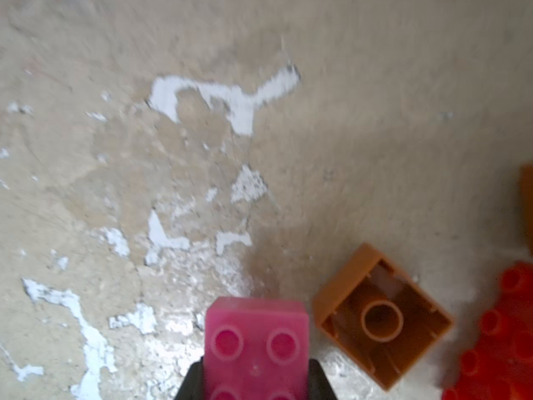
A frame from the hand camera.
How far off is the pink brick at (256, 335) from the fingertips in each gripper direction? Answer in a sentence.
For the tool tip to get to the pink brick at (256, 335), move it 0.1 centimetres to the right, 2.1 centimetres up and 0.2 centimetres back.
